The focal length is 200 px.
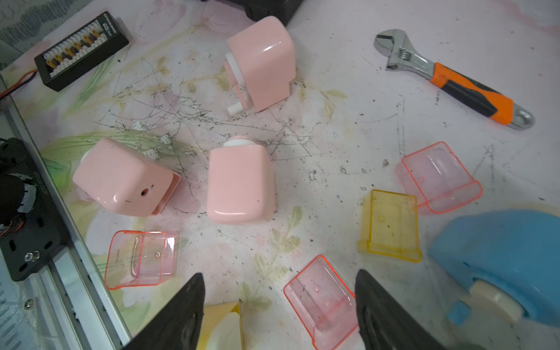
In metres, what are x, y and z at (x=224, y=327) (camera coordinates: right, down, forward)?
(-0.041, 0.116, 0.155)

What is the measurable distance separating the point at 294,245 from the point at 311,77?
21.5 centimetres

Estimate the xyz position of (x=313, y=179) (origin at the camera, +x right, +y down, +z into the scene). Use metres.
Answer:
(0.045, 0.009, 0.243)

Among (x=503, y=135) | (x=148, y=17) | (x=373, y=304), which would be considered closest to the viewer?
(x=373, y=304)

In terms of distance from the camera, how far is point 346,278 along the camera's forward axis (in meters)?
0.21

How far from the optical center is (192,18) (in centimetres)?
34.0

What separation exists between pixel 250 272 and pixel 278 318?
0.05m

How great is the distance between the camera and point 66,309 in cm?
23.4

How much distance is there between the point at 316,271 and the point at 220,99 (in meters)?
0.25

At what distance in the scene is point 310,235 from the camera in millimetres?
226

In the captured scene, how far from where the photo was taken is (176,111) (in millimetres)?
292

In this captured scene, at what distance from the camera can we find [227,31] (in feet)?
1.06

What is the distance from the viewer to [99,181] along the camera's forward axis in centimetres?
18.4

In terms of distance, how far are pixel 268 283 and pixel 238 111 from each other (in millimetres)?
200

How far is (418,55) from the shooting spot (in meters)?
0.26

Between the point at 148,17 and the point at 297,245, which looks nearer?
the point at 297,245

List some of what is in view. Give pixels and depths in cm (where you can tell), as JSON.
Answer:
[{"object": "clear yellow tray", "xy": [390, 224]}, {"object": "rounded blue sharpener", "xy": [500, 257], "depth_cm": 13.8}, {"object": "scuffed bench", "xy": [348, 136], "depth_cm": 25.2}, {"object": "orange-handled adjustable wrench", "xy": [454, 82], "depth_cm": 24.0}, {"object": "yellow sharpener", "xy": [221, 327], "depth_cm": 15.4}, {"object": "clear pink plastic tray", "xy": [321, 299]}]

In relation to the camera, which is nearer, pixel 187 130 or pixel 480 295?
pixel 480 295
